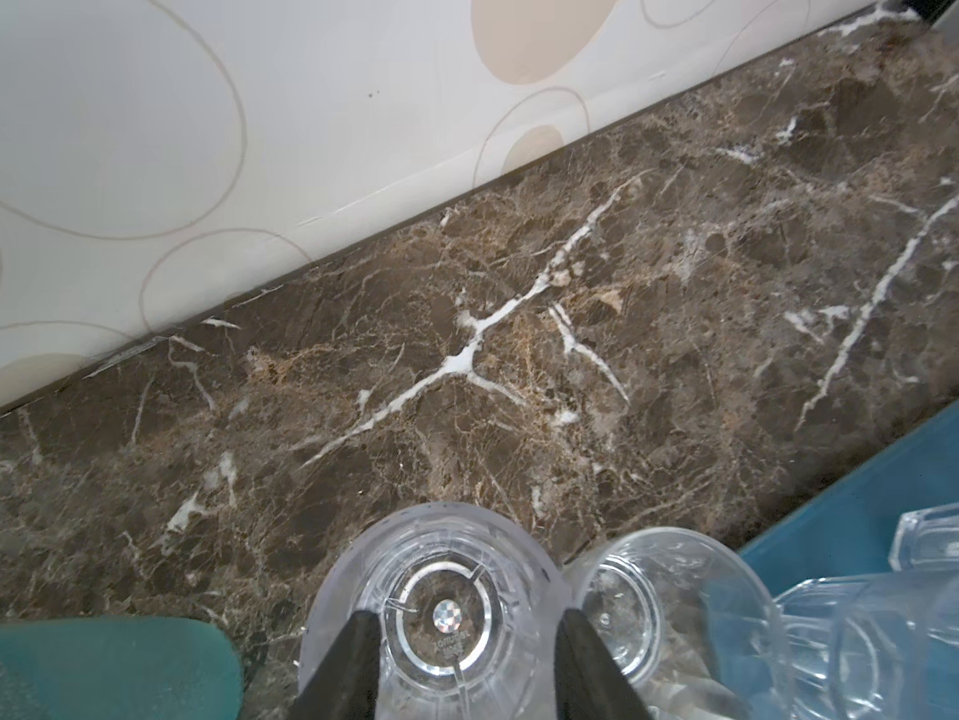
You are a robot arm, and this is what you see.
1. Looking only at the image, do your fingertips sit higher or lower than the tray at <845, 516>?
In the image, the fingertips appear lower than the tray at <845, 516>.
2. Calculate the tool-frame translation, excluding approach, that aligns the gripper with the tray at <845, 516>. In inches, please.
Move the gripper 7.9in to the right and 3.0in down.
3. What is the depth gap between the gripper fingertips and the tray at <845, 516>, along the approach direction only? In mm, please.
114mm from the fingertips.
